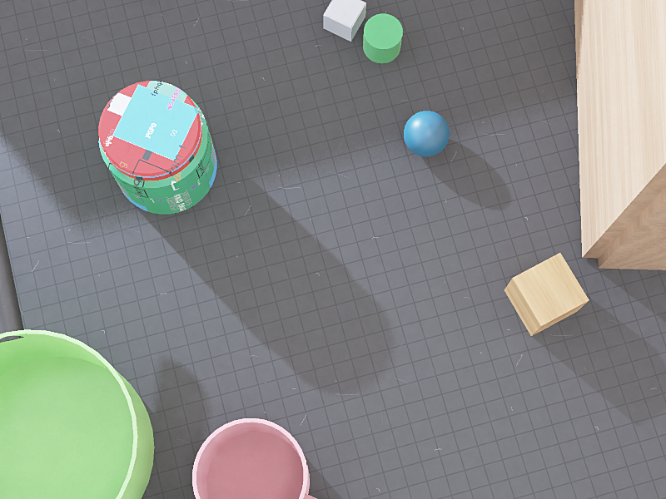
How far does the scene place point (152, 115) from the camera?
0.872m

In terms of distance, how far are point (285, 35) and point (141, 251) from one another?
0.239m

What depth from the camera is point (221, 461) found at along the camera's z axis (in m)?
0.895

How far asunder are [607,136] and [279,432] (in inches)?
13.68

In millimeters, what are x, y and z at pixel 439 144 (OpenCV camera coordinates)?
(91, -91, 938)

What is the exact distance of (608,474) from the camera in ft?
2.941

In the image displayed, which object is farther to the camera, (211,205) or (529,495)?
(211,205)

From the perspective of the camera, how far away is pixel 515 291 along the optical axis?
0.904m

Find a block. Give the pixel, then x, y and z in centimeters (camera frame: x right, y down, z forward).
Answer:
(545,293), at (17.3, 3.6, 88.9)

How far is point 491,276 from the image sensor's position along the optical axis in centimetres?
94.0

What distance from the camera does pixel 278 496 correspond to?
0.888m

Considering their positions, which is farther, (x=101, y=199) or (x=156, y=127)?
(x=101, y=199)

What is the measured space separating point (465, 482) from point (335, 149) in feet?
1.016

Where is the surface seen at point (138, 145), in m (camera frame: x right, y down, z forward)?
(-0.154, -0.082, 0.865)

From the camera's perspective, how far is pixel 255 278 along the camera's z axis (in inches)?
36.98

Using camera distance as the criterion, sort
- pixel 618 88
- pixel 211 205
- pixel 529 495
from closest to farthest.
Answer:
1. pixel 618 88
2. pixel 529 495
3. pixel 211 205

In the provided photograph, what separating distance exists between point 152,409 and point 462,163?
343mm

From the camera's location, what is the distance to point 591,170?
91.5 cm

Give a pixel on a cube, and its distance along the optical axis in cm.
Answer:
[345,17], 97.2 cm
